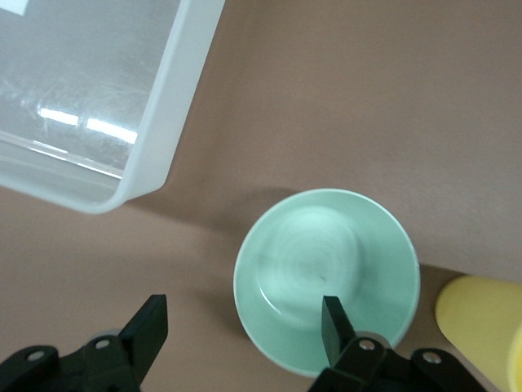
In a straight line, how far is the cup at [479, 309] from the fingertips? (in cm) about 16.1 centimeters
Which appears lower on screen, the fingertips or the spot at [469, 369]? the spot at [469, 369]
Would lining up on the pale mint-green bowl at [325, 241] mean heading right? yes
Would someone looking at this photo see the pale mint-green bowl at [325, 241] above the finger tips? yes
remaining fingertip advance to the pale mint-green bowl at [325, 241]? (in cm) about 8.3 centimeters
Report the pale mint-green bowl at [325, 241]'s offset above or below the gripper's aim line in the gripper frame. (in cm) up: 2.3 centimeters
